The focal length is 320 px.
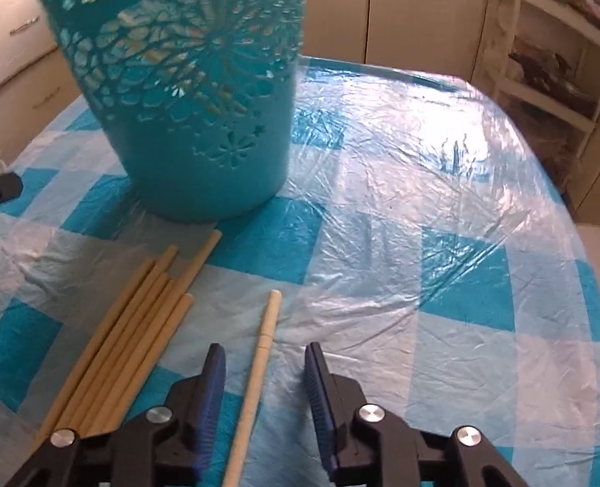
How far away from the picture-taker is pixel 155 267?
0.152 m

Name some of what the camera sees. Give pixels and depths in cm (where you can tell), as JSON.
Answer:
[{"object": "single chopstick", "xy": [253, 396], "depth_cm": 11.4}, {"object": "white shelf rack", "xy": [550, 44]}, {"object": "teal cut-out basket", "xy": [182, 81], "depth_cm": 10.6}]

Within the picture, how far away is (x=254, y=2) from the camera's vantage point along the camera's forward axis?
94 mm

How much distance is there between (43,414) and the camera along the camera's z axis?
9.7 cm

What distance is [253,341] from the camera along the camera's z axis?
0.432 feet

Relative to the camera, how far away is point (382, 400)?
0.116 m

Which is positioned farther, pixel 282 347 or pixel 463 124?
pixel 463 124

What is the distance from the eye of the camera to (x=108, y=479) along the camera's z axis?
0.051 m

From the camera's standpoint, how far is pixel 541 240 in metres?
0.168

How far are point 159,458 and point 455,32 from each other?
1153 millimetres

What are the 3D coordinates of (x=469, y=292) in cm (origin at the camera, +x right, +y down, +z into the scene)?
(8.7, 2.3, 14.8)

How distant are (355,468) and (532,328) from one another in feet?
0.431

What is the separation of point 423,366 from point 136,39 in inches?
6.69

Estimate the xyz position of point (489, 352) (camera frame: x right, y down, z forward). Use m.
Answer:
(0.090, 0.048, 0.127)

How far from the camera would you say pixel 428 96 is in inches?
11.15

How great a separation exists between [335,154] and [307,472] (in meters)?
0.189

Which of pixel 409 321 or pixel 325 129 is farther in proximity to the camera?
pixel 325 129

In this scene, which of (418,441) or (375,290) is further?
(375,290)
